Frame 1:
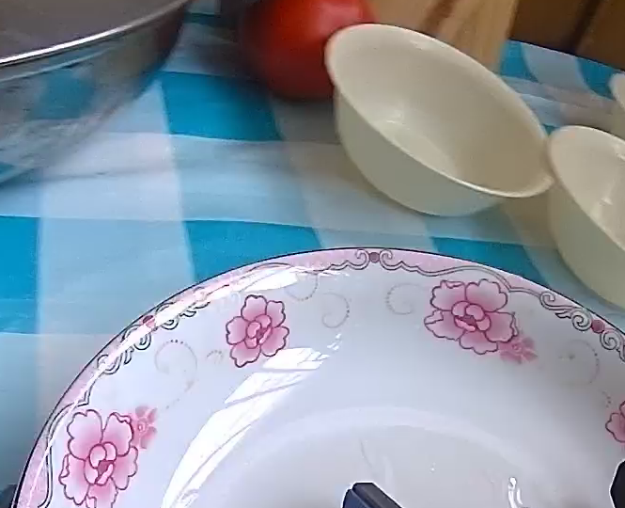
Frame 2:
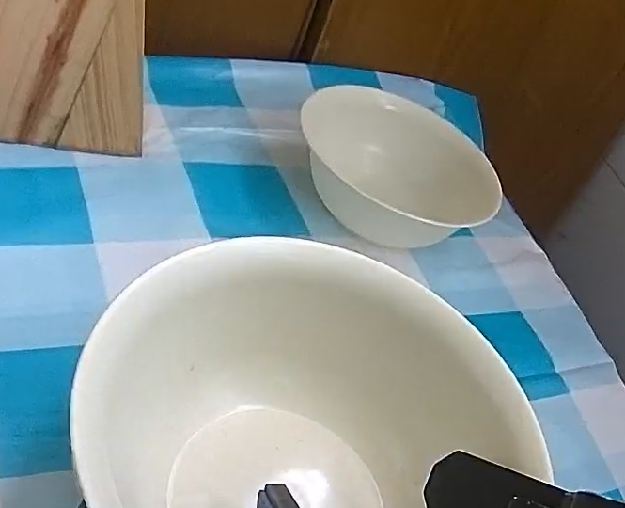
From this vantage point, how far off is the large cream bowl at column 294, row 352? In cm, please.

About 18.5 centimetres

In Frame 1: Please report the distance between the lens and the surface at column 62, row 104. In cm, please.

About 21.3 centimetres

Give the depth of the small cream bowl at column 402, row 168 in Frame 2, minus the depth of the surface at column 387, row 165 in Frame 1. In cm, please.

11.8 centimetres

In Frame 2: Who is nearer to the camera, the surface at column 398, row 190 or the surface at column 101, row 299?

The surface at column 101, row 299

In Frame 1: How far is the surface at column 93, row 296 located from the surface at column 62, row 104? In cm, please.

About 6.7 centimetres

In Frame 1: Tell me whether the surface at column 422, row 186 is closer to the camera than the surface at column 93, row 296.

No

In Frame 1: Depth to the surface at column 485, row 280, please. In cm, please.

About 19.0 centimetres

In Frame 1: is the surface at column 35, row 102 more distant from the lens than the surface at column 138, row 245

No

